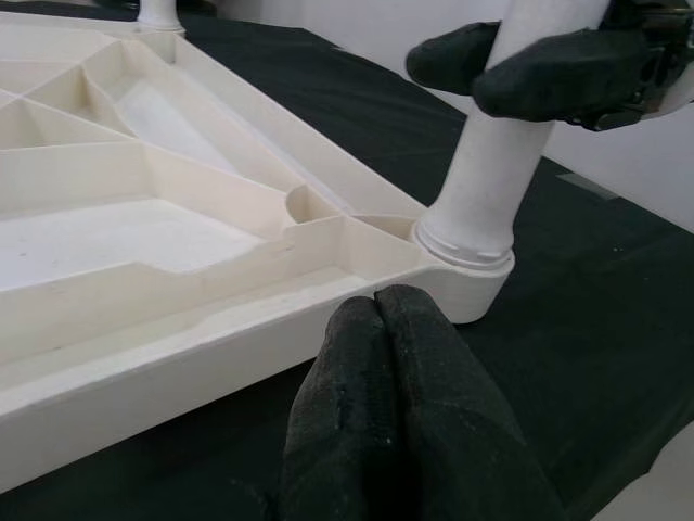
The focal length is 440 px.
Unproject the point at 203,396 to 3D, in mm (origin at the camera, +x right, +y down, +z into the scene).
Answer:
(-53, 49, 159)

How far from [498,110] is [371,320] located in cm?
11.4

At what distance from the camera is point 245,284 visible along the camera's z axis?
20.3 cm

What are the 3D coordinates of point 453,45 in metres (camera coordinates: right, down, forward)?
(0.050, -0.104, 0.210)

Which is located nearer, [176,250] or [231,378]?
[231,378]

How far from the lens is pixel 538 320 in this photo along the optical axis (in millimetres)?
261

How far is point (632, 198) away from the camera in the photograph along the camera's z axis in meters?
0.50

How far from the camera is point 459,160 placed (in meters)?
0.21

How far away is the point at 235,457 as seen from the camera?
157mm

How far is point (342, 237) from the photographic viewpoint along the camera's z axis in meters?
0.23

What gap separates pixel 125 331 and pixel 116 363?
16mm

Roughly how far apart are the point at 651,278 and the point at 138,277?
1.163 ft

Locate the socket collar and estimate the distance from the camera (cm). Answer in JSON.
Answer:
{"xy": [463, 252], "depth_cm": 21.9}

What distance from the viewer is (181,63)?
0.48 metres

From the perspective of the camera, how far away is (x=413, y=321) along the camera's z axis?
0.08 metres

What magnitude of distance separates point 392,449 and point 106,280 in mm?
138

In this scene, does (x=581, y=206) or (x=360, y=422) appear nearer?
(x=360, y=422)

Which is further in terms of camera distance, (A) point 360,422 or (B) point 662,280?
(B) point 662,280
